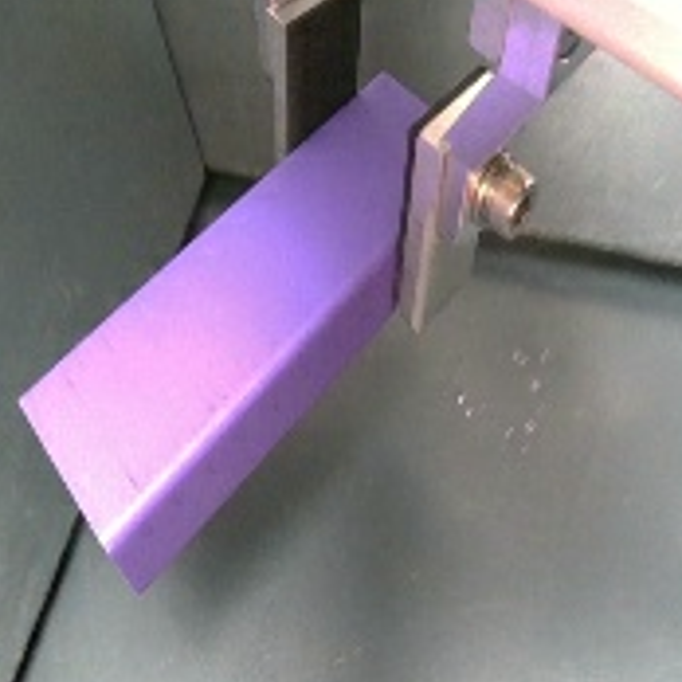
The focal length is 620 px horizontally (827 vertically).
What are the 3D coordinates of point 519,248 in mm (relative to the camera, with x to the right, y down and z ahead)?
(67, -26, 232)

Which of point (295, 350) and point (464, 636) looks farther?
point (464, 636)

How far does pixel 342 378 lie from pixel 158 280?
0.082 meters

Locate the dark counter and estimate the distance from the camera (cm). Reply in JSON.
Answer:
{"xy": [585, 593], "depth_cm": 17.6}

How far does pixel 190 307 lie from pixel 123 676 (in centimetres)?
8.5

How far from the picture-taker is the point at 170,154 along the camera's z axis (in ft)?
0.748

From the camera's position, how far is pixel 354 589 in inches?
7.00

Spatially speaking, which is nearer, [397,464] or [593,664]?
[593,664]

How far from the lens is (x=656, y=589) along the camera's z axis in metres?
0.176

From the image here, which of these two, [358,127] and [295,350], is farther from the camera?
[358,127]

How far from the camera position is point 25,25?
0.194 meters

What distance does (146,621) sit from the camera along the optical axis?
17.4 centimetres

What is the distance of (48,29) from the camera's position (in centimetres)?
20.0

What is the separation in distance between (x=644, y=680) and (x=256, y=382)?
0.405 feet

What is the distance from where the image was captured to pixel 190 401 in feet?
0.420

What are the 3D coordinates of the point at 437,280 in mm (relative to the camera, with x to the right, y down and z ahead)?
(23, -11, 147)

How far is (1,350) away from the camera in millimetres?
173
